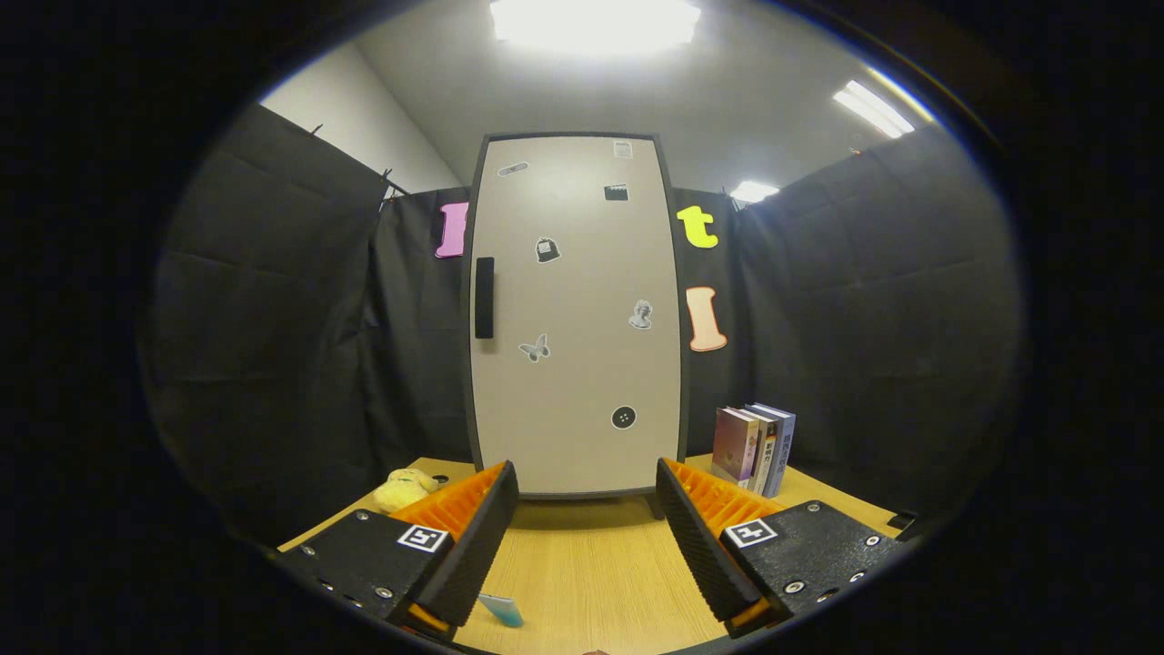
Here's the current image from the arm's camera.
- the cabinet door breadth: 0.342 metres.
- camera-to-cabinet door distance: 0.470 metres.
